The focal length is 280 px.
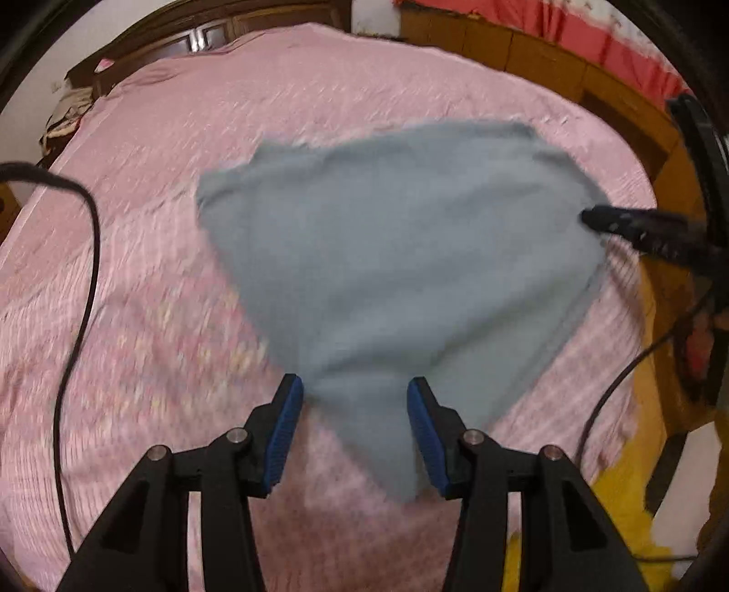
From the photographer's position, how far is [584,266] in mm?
143

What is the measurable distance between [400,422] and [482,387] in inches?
1.71

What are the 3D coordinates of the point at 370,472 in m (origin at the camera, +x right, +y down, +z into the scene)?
(0.007, 0.066, 0.101)

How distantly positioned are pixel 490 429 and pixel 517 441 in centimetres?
1.7

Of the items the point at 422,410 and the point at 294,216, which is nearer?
the point at 422,410

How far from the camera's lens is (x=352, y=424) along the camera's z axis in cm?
10.9

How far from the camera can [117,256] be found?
0.140 metres

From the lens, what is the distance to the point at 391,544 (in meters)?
0.088

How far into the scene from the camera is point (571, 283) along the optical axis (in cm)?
13.9

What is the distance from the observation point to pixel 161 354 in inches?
4.38

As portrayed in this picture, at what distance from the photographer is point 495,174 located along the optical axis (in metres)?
0.169

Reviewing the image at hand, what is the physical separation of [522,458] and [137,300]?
0.626ft

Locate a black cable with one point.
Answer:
[94,273]

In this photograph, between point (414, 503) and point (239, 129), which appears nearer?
point (414, 503)

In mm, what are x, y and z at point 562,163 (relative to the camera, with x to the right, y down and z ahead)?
(203, -145, 186)

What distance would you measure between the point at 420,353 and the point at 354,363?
3.0 cm

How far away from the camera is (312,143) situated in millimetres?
195

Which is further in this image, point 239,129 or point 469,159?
point 239,129
